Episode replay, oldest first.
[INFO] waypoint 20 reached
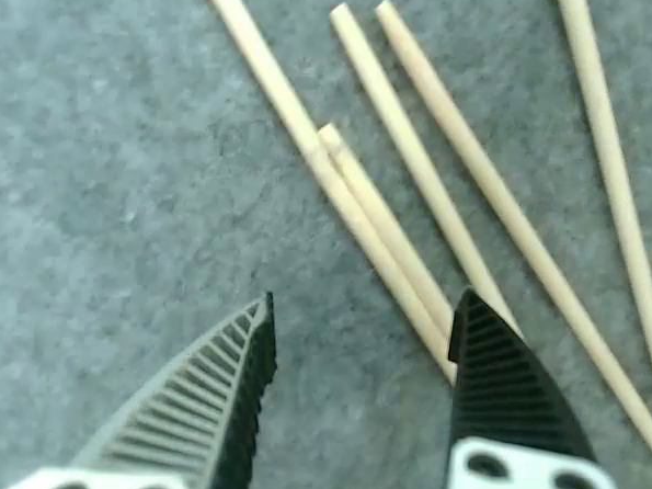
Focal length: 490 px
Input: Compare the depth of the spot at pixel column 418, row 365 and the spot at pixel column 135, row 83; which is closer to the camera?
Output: the spot at pixel column 135, row 83
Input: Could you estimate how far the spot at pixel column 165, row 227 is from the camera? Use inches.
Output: approximately 4.9in
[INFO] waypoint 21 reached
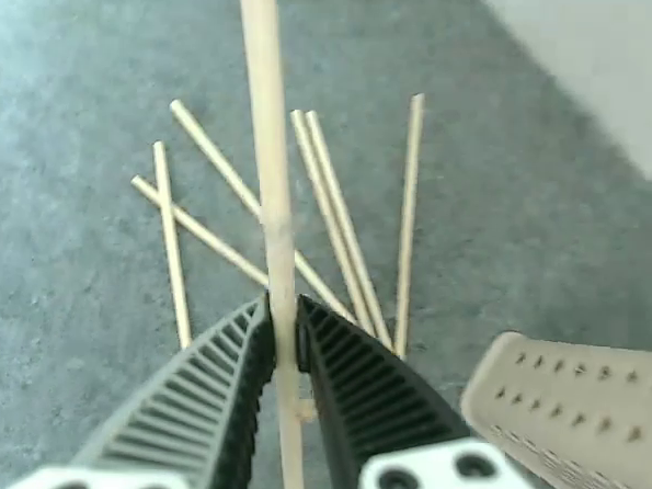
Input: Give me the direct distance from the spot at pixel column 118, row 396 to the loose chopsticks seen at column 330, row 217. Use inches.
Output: approximately 6.3in
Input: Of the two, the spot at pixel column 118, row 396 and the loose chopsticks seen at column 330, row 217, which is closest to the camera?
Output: the spot at pixel column 118, row 396
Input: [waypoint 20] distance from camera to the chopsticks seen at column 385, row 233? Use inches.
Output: approximately 5.1in
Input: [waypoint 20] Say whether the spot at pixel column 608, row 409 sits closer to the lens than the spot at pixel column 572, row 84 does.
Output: nope
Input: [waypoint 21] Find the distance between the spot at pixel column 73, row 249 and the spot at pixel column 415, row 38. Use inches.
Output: approximately 10.1in
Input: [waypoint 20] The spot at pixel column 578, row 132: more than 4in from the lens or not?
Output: yep
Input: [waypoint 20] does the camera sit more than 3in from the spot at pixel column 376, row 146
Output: yep
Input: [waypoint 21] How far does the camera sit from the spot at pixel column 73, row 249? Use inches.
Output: approximately 10.6in
